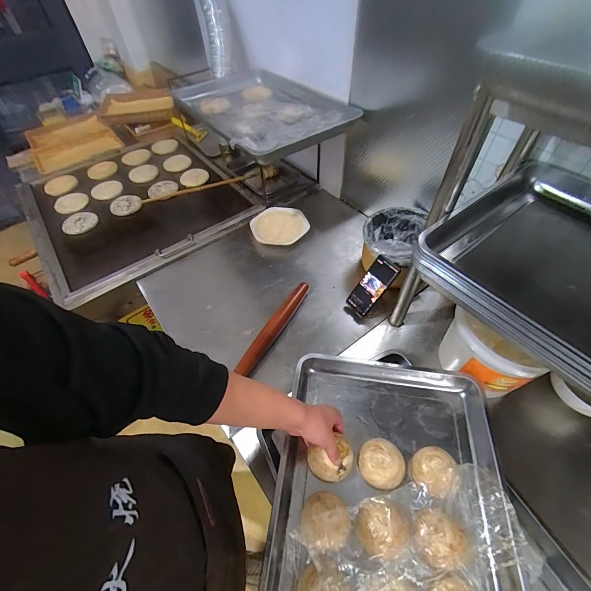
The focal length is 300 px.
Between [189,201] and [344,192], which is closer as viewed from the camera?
[344,192]

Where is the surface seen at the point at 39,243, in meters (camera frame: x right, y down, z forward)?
(-0.931, -0.189, 1.097)

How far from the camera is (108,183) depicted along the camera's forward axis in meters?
1.531

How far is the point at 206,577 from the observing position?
39.0 centimetres

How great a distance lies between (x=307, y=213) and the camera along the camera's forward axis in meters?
1.420

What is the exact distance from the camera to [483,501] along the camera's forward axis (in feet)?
1.734

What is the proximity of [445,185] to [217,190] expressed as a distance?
47.45 inches

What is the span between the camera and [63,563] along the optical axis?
20.8 cm

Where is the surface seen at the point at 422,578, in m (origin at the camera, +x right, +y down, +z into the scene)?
(0.199, 0.442, 0.473)

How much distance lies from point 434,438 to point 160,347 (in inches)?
22.47

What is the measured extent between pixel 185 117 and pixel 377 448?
2.122 meters

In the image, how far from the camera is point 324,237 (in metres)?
1.171

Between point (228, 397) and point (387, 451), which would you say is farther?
point (387, 451)

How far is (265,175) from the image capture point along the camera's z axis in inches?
62.04

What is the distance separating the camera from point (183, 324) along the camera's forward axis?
0.899 meters

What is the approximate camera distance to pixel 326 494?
552 millimetres

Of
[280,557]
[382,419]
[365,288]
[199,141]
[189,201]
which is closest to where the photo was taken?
[280,557]

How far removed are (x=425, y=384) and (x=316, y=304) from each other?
384 mm

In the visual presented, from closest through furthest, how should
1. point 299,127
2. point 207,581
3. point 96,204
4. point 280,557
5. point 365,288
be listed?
point 207,581, point 280,557, point 365,288, point 299,127, point 96,204

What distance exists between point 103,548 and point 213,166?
1810 millimetres

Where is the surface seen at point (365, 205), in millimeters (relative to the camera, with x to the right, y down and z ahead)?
(315, -405, 1361)

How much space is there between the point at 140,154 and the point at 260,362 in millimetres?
1764

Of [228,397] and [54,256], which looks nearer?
[228,397]
